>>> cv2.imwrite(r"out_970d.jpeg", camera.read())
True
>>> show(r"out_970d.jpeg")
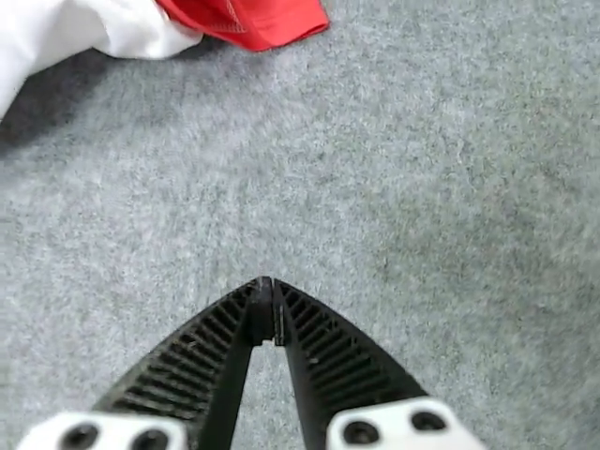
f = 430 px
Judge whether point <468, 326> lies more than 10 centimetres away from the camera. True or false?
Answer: true
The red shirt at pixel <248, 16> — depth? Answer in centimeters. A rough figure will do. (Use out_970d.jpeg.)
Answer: about 23 centimetres
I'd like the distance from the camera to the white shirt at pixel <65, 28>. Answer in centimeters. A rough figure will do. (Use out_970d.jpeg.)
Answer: about 21 centimetres
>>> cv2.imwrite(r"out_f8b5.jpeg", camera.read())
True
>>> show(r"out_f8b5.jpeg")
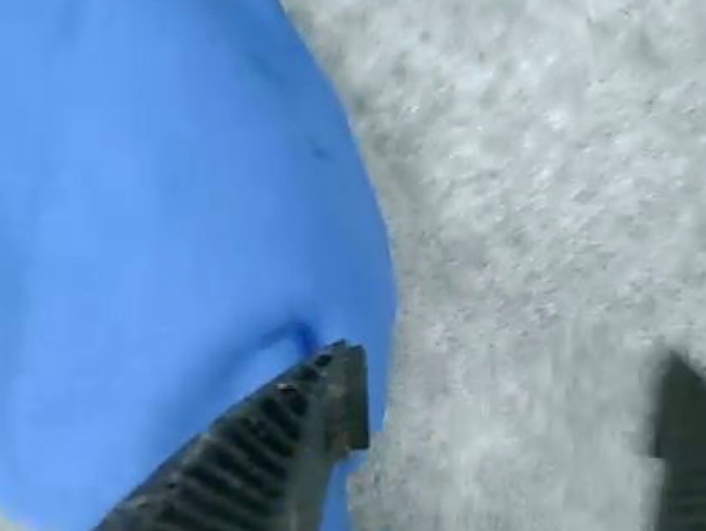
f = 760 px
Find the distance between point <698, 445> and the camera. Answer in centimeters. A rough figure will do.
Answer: about 10 centimetres
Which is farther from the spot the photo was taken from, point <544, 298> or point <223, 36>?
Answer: point <544, 298>
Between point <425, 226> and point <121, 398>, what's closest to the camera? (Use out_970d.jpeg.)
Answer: point <121, 398>
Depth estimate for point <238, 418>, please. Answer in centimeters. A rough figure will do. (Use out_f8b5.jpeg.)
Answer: about 11 centimetres
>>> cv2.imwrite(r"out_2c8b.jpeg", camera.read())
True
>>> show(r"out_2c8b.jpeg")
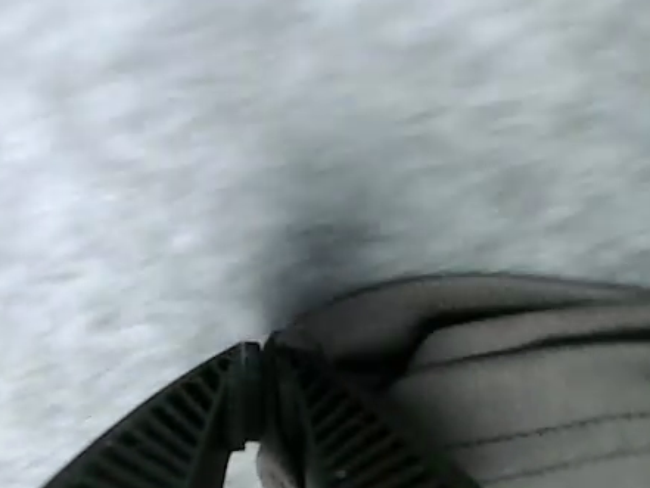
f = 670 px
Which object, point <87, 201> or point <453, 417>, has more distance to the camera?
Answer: point <453, 417>
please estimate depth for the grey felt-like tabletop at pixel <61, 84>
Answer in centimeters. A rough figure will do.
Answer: about 10 centimetres
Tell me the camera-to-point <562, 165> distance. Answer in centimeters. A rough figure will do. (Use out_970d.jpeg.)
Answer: about 22 centimetres
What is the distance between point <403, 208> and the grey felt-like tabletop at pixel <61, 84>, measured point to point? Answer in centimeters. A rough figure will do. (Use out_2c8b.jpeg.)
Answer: about 5 centimetres
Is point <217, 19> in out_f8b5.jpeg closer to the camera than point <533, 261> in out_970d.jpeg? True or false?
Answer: true
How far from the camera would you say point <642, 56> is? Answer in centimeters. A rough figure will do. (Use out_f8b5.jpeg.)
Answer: about 18 centimetres
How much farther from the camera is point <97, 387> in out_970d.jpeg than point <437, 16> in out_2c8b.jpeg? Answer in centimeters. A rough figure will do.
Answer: 14 centimetres
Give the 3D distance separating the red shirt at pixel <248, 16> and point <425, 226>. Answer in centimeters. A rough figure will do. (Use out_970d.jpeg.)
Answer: about 15 centimetres
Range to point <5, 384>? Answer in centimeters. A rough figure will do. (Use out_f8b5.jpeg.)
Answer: about 16 centimetres
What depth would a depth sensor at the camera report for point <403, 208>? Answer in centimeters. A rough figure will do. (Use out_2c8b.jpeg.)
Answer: about 11 centimetres
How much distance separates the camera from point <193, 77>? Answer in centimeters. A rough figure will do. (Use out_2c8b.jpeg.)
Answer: about 9 centimetres
